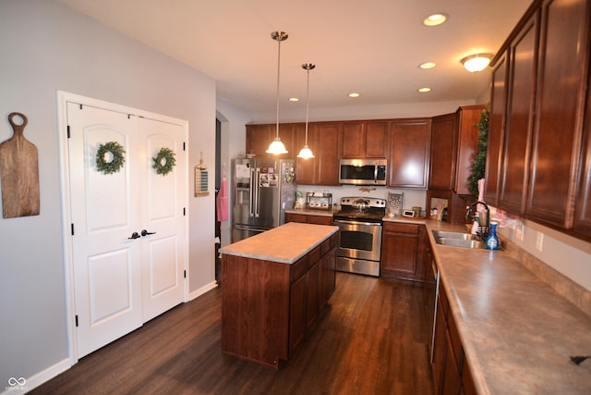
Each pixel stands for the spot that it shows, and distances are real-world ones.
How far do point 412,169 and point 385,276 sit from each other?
1680 millimetres

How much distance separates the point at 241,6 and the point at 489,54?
2290 millimetres

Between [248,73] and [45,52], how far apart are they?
74.8 inches

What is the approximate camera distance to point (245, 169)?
16.2 feet

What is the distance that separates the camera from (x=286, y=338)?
7.41 feet

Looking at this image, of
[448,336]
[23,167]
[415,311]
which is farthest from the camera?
[415,311]

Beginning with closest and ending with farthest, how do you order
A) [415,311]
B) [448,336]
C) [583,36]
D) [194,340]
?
[583,36], [448,336], [194,340], [415,311]

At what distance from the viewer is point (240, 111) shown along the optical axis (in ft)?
17.5

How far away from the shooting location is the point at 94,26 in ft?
7.76

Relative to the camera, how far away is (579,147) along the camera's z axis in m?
1.02

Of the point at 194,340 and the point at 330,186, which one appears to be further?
the point at 330,186

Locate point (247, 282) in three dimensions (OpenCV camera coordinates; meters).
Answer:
(-0.39, 0.68, 2.34)

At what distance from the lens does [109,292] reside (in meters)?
2.60

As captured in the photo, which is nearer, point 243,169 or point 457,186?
point 457,186

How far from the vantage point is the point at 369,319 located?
317cm

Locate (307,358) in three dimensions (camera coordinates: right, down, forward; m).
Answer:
(0.10, 1.35, 2.47)

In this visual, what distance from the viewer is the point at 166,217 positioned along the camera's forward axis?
3.17 meters

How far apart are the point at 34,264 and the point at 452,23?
139 inches

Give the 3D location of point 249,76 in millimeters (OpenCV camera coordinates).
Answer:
(-554, -1465, 3561)

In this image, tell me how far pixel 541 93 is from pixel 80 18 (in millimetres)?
3081

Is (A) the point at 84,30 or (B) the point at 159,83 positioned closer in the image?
(A) the point at 84,30

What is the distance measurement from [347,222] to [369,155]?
1141mm

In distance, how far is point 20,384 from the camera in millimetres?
2000
